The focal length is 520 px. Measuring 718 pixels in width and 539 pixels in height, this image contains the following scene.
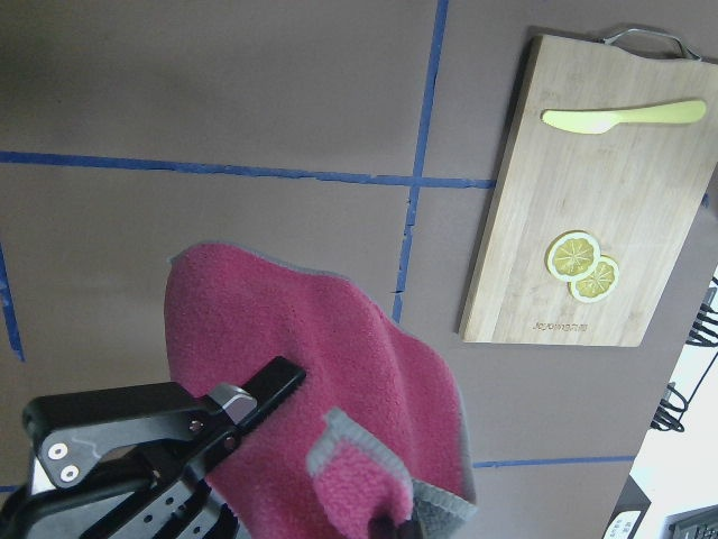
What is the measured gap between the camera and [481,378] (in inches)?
25.76

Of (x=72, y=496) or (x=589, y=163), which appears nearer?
(x=72, y=496)

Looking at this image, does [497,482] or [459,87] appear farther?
[497,482]

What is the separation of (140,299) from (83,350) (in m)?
0.09

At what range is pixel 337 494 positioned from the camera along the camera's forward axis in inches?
6.39

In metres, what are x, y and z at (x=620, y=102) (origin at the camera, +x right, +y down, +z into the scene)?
(0.257, -0.167, 0.513)

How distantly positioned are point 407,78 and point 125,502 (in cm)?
41.4

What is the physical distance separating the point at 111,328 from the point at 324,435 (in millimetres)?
441

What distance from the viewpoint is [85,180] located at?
472 mm

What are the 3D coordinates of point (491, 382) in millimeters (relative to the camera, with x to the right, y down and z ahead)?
(167, 139, 660)

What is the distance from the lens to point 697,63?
1.671 ft

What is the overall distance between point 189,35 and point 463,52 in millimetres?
243

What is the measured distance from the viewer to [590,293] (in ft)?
2.00

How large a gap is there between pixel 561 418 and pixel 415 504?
0.59 m

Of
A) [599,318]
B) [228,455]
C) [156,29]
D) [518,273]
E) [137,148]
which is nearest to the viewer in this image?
[228,455]

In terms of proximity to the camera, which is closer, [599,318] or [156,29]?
[156,29]

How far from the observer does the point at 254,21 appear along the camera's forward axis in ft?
1.45

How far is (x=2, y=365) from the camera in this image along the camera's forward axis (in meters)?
0.54

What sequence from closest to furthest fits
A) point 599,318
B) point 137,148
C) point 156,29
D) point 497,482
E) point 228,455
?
point 228,455 < point 156,29 < point 137,148 < point 599,318 < point 497,482

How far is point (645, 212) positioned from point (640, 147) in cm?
7.8

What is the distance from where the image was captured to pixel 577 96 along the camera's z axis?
50.3 cm

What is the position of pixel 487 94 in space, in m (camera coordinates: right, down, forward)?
(0.123, -0.171, 0.503)

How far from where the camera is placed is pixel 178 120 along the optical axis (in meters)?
0.46
